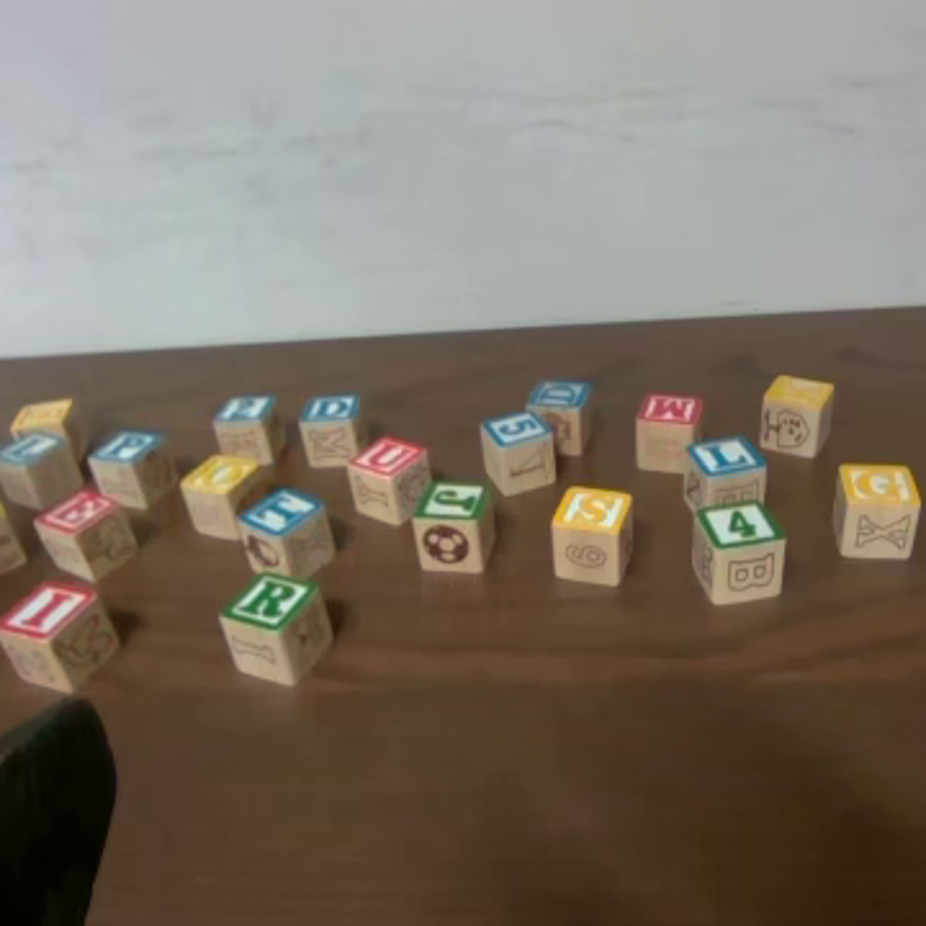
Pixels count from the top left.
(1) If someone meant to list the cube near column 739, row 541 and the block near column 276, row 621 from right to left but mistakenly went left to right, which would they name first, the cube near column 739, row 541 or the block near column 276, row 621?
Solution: the block
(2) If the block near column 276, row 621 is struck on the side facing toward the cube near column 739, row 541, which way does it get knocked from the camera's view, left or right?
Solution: left
